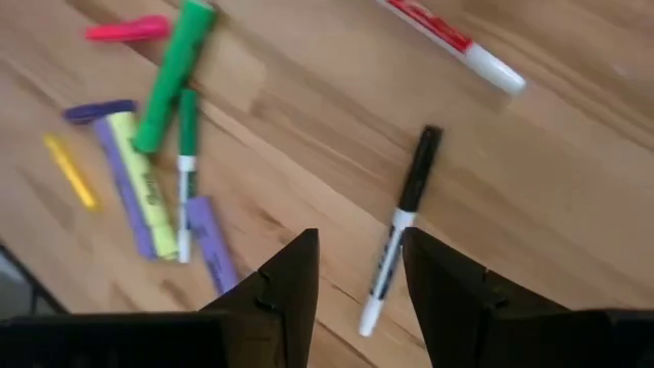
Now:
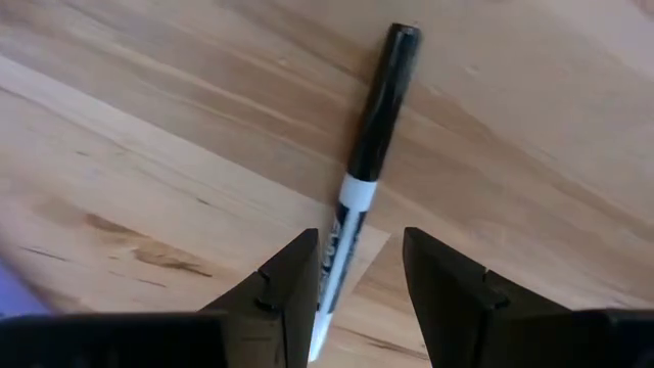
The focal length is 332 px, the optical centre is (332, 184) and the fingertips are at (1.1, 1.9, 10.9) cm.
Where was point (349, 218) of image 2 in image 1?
[394, 233]
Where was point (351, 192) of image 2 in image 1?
[397, 218]
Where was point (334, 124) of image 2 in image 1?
[393, 177]
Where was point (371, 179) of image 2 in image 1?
[409, 210]
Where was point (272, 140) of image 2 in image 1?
[360, 183]
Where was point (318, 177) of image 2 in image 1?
[381, 206]
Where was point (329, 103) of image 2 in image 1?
[392, 165]
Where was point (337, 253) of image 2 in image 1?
[387, 256]
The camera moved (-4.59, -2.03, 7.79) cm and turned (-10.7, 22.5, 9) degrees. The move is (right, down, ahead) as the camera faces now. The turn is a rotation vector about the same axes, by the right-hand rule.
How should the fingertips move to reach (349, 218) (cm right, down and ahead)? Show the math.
Same point in image 1: (394, 233)
Lens distortion: small
Without the rotation = (394, 233) rotated by (10.7, -22.5, -9) degrees = (264, 170)
Disparity in x = 264 - 349 = -85 px
Pixels from centre = 264 - 332 = -68 px
Depth = (focal length · move right - pixels from centre · move ahead) / disparity = (332 · (-4.59) - (-68) · 7.79) / (-85) = (-1523.88 - (-529.72)) / (-85) = -994.16 / (-85) = 11.7 cm
Right of the camera = (x - centre x) · depth / focal length = (349 - 332) · 11.7 / 332 = 0.6 cm
Down from the camera = (y - centre y) · depth / focal length = (218 - 184) · 11.7 / 332 = 1.2 cm
Offset = (right, down, depth) - fingertips = (0.6, 1.2, 11.7) - (1.1, 1.9, 10.9) = (-0.5, -0.7, 0.8) cm
Is that point where the fingertips would close? maybe
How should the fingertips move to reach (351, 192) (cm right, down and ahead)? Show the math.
Same point in image 1: (397, 218)
Lens distortion: small
Without the rotation = (397, 218) rotated by (10.7, -22.5, -9) degrees = (265, 155)
Disparity in x = 265 - 351 = -86 px
Pixels from centre = 265 - 332 = -67 px
Depth = (focal length · move right - pixels from centre · move ahead) / disparity = (332 · (-4.59) - (-67) · 7.79) / (-86) = (-1523.88 - (-521.93)) / (-86) = -1001.95 / (-86) = 11.7 cm
Right of the camera = (x - centre x) · depth / focal length = (351 - 332) · 11.7 / 332 = 0.7 cm
Down from the camera = (y - centre y) · depth / focal length = (192 - 184) · 11.7 / 332 = 0.3 cm
Offset = (right, down, depth) - fingertips = (0.7, 0.3, 11.7) - (1.1, 1.9, 10.9) = (-0.4, -1.6, 0.8) cm
Is that point where the fingertips would close? maybe
